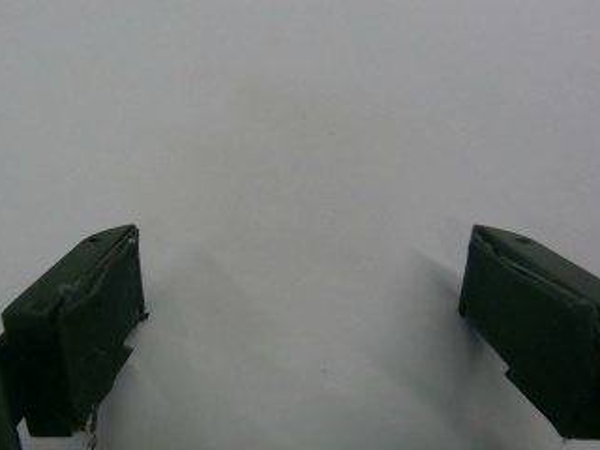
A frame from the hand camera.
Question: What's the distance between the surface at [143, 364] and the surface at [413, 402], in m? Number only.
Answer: 0.064

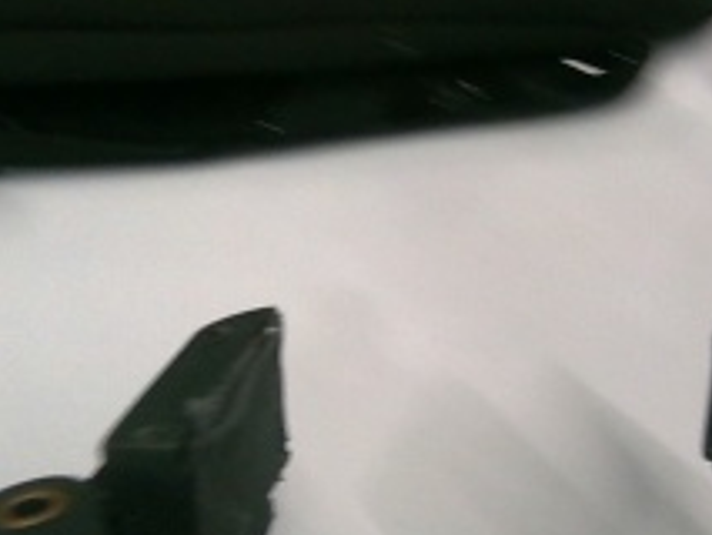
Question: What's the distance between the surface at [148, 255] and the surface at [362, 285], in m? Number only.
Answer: 0.046

